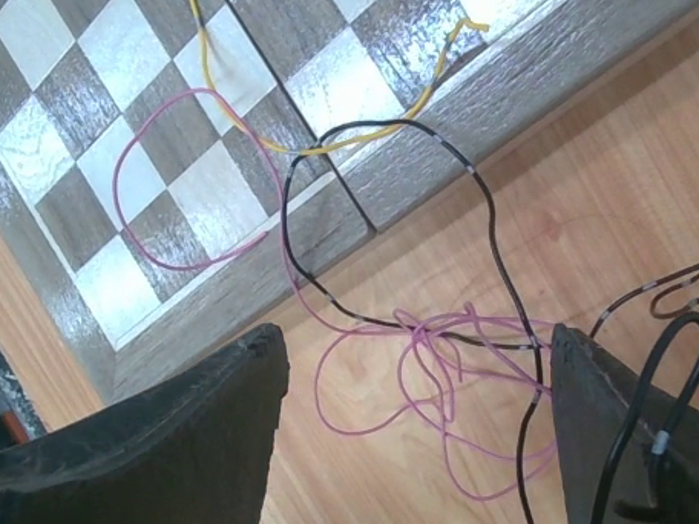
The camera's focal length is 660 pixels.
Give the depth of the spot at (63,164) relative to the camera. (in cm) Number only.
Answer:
25.7
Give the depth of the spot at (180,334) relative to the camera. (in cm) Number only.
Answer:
24.7
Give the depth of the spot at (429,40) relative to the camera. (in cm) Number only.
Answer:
18.2
